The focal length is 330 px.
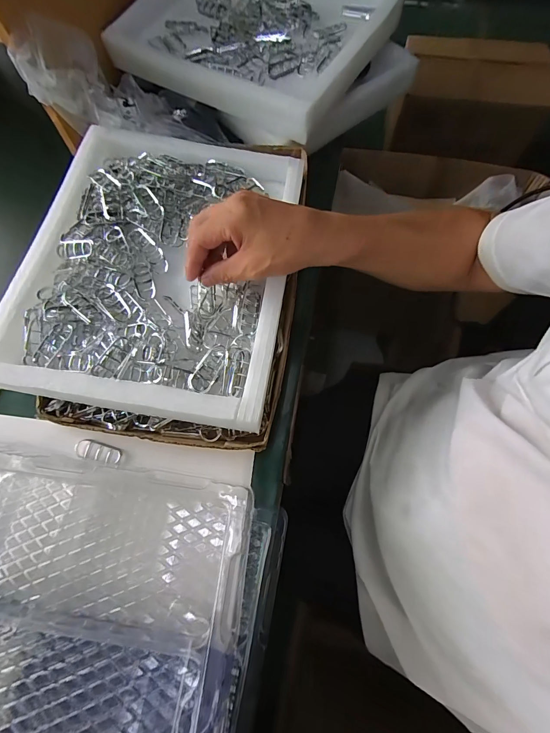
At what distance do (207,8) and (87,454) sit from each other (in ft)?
2.211

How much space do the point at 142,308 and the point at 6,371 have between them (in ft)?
0.449

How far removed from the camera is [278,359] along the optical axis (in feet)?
1.207

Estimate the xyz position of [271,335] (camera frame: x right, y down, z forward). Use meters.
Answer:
(-0.005, -0.031, 0.324)

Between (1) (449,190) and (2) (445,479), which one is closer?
(2) (445,479)

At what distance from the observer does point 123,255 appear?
369 millimetres

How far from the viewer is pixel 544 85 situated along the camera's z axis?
1.182 m

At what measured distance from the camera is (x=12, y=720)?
226 millimetres

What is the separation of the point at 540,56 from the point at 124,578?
6.200 feet

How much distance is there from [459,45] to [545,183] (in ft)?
2.308

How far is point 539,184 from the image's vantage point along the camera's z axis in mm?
937

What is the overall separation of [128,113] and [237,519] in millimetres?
541

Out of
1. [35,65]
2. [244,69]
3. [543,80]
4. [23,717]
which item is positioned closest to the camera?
[23,717]

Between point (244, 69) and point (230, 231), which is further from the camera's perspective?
point (244, 69)

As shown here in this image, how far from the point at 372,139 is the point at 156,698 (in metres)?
1.732

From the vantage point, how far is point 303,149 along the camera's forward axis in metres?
0.449

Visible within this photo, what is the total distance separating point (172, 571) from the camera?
26.7 cm

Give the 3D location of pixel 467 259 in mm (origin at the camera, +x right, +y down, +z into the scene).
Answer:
(216, -122, 382)

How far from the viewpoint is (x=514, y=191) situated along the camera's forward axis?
0.941 meters

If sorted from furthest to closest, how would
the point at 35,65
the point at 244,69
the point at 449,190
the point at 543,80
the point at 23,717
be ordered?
the point at 543,80 → the point at 449,190 → the point at 244,69 → the point at 35,65 → the point at 23,717

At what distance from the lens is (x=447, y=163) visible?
0.979 meters

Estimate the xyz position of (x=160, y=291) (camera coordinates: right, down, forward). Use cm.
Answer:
(-13.0, -8.4, 36.5)

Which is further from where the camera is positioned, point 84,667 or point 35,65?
point 35,65
